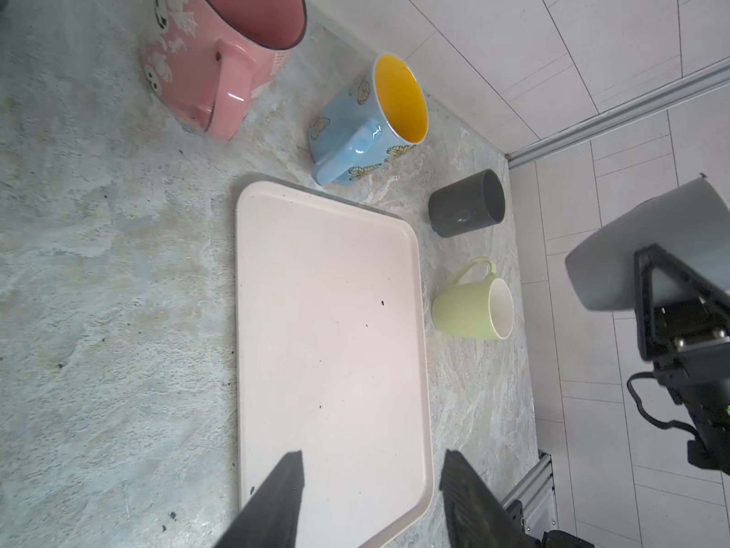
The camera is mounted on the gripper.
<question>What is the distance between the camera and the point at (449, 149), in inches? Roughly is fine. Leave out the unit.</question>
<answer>24</answer>
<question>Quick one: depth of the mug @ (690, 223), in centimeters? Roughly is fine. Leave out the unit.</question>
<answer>21</answer>
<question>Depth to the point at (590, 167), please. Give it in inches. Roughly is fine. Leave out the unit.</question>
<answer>29</answer>
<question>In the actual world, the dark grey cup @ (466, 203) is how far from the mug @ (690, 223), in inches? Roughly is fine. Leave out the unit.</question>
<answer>11</answer>
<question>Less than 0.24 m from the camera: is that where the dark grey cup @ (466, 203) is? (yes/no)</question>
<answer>no</answer>
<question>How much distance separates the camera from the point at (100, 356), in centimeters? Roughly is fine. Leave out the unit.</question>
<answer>22</answer>
